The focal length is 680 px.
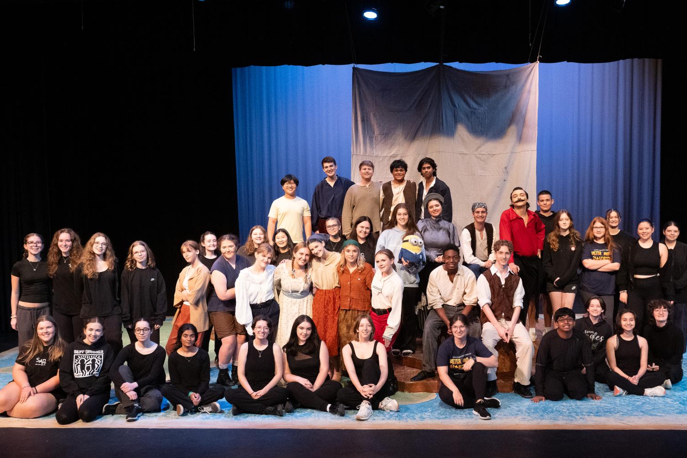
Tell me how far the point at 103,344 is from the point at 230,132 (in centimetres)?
441

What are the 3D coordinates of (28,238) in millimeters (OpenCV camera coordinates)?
(-2590, 81, 5796)

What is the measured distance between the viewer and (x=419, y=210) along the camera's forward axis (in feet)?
20.8

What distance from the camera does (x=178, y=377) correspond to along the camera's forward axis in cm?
490

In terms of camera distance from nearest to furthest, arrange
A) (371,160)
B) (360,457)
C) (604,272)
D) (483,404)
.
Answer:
(360,457) → (483,404) → (604,272) → (371,160)

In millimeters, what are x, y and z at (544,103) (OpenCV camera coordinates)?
(2457, -1530, 8282)

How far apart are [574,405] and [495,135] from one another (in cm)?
354

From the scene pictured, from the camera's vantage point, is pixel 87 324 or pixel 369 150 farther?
pixel 369 150

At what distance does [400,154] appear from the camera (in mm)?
7544

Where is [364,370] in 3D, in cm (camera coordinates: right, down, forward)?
(15, 100, 480)

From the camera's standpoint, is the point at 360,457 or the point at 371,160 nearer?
the point at 360,457

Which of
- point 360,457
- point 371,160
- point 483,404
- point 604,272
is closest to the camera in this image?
point 360,457

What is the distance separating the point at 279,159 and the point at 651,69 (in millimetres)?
4642

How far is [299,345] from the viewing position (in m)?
4.88

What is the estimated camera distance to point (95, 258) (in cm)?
553

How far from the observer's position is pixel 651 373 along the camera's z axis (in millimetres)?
4996

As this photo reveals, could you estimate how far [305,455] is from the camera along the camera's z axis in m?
3.82

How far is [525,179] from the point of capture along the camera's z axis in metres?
7.42

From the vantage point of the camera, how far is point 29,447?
4.14 meters

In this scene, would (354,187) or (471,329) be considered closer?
(471,329)

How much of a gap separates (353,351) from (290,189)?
2.06m

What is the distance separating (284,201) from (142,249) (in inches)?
58.7

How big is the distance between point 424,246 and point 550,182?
3.33 meters
